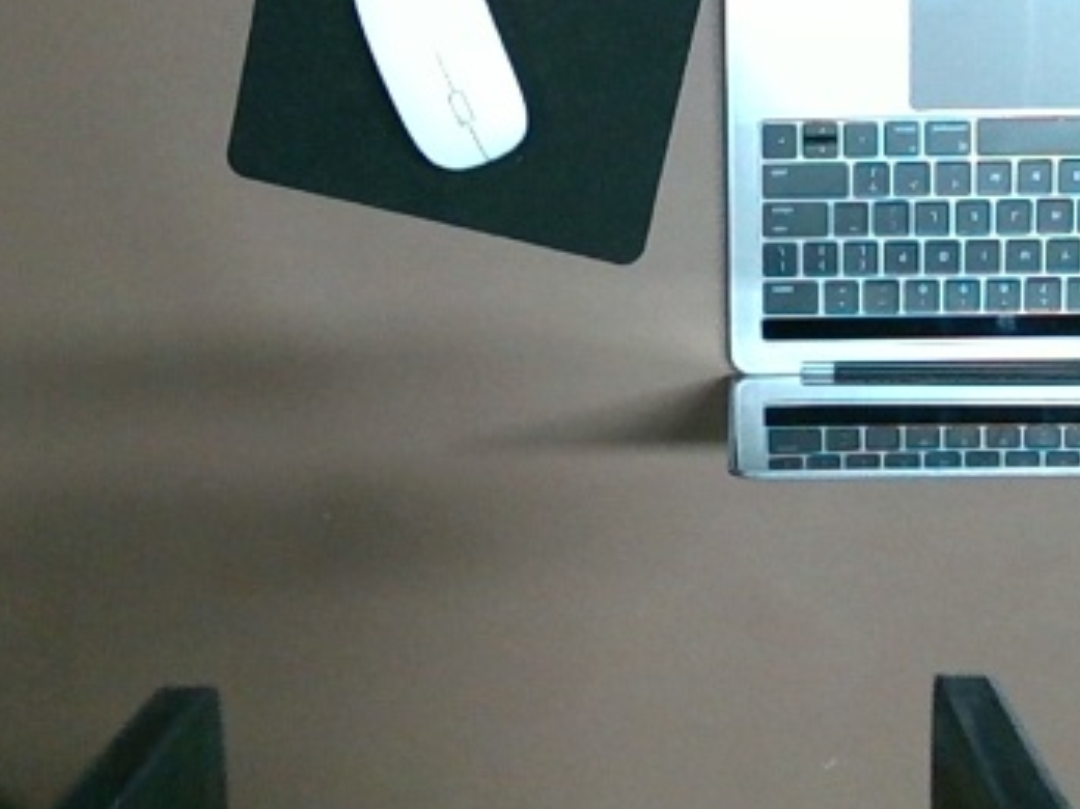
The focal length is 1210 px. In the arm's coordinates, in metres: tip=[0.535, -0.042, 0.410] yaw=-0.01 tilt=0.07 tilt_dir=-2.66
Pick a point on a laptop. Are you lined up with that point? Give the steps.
Laptop: at (1056, 166)
Where the gripper would land: (694, 276)
Gap right in the picture ≈ 0.168 m
Gap up in the picture ≈ 0.051 m
Picture right, in the arm's axes = (cos(yaw), sin(yaw)) = (cos(-0.01), sin(-0.01)) = (1.000, -0.010)
Picture up, in the arm's axes = (-sin(yaw), cos(yaw)) = (0.010, 1.000)
Move = gap right * picture right + gap up * picture up = 0.168 * (1.000, -0.010) + 0.051 * (0.010, 1.000) = (0.169, 0.049) m
Goal = tip + move = (0.535, -0.042) + (0.169, 0.049) = (0.704, 0.007) m
Length of the move = sqrt(0.169^2 + 0.049^2) = 0.176 m
Lined up (within 0.02 m)? 0.176 >= 0.02, so no
